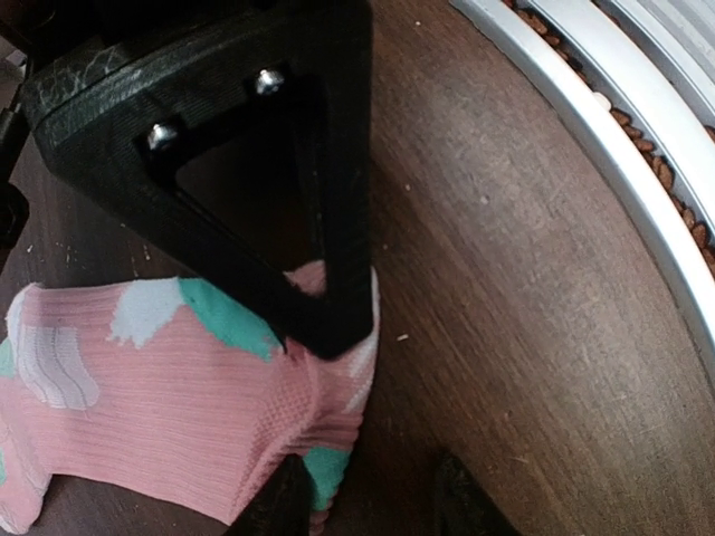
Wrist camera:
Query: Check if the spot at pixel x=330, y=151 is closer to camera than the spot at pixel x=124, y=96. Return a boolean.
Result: False
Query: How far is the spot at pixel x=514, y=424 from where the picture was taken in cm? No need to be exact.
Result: 9 cm.
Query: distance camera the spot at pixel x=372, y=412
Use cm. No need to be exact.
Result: 10 cm.
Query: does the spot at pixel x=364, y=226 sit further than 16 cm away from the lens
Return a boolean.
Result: False
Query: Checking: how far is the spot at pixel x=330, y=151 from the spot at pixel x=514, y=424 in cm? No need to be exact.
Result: 8 cm.
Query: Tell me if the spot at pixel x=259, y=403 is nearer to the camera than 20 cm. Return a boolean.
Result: True
